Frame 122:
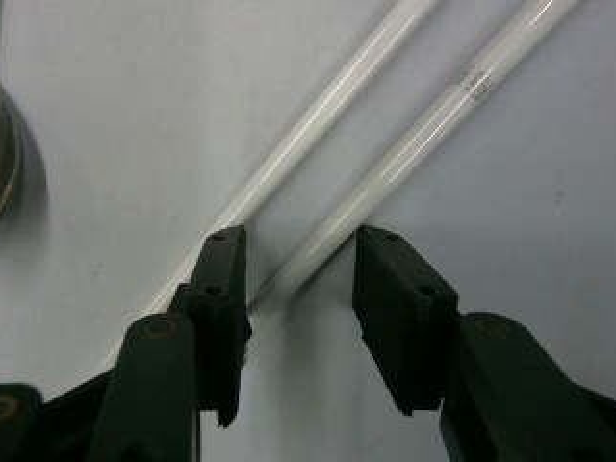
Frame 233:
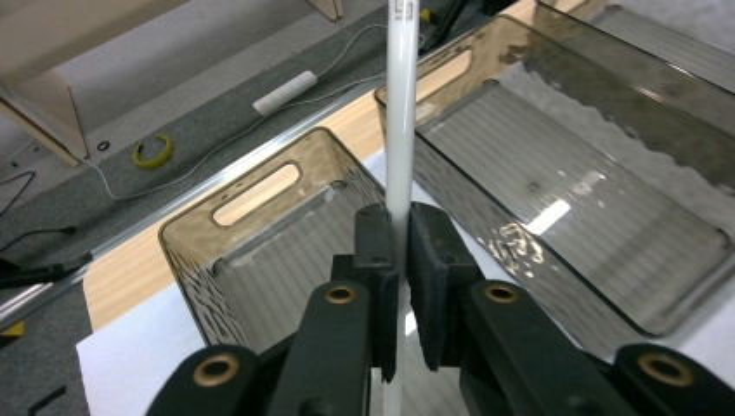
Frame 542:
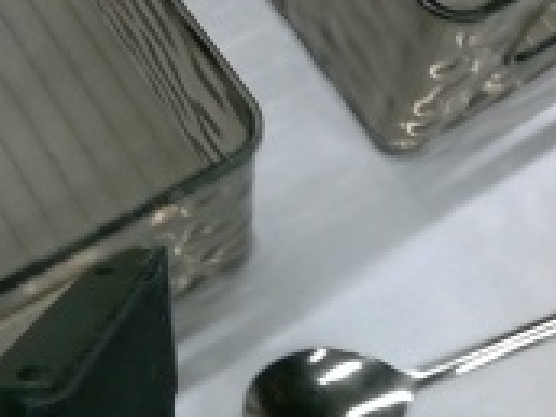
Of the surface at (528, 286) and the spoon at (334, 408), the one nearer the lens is the spoon at (334, 408).
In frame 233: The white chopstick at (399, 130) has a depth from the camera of 9 cm.
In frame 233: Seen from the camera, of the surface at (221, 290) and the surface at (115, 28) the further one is the surface at (115, 28).
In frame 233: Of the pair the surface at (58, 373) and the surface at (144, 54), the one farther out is the surface at (144, 54).
